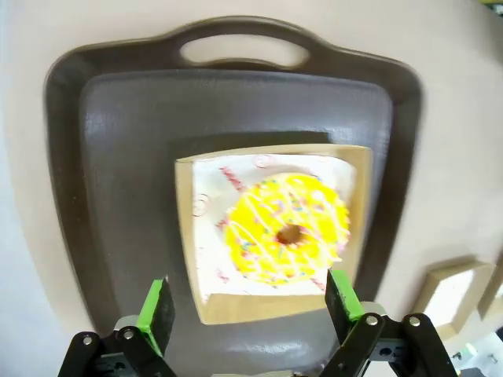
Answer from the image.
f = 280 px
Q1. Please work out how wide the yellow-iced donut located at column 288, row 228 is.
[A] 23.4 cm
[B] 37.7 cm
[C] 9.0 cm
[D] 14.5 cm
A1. C

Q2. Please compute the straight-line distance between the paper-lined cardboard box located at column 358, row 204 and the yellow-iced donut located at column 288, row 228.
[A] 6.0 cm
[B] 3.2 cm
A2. A

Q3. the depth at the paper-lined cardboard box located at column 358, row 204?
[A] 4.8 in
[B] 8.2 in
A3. B

